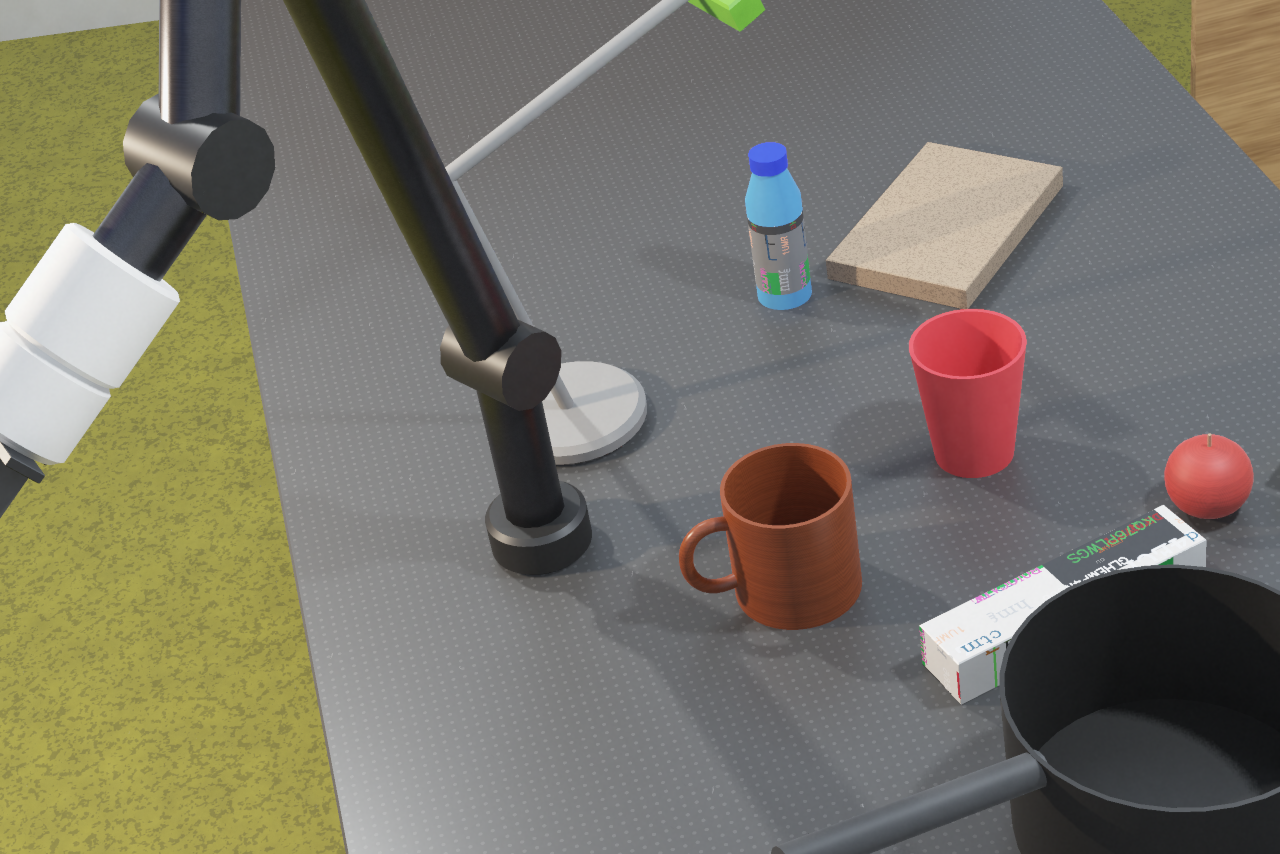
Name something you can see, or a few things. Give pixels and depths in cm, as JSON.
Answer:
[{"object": "mug", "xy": [785, 558], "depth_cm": 150.0}, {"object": "box", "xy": [945, 225], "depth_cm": 186.3}]

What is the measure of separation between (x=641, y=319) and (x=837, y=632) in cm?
41.7

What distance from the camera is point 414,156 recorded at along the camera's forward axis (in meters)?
1.386

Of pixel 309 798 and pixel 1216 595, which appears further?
pixel 309 798

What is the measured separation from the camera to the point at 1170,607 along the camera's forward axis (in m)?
1.390

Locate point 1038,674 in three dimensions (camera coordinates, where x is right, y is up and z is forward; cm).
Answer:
(24.6, -15.3, 138.4)

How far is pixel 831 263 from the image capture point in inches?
72.77

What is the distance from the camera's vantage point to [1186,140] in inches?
76.74

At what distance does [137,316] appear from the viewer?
1.213m

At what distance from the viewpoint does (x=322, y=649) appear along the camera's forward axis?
5.226ft

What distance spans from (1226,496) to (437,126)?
0.922 m

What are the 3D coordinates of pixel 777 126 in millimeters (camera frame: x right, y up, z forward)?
(127, 277, 2064)

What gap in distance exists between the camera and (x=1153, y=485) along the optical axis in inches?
63.17

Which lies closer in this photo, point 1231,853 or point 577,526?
point 1231,853

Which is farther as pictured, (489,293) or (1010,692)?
(489,293)

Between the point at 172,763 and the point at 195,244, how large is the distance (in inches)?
44.01

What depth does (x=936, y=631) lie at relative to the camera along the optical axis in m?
1.466

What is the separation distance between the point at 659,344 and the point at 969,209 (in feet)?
0.949
